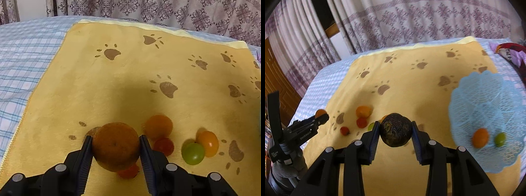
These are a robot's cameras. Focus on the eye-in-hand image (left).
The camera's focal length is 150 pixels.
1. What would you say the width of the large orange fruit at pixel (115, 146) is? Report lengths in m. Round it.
0.03 m
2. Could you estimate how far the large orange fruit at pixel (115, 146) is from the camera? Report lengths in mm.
99 mm
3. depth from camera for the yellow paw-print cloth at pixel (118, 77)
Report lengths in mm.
290 mm
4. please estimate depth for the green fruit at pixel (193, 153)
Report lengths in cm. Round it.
18 cm
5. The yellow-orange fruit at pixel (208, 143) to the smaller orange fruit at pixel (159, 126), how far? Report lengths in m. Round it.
0.08 m
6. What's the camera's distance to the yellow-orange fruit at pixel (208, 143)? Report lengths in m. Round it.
0.19 m
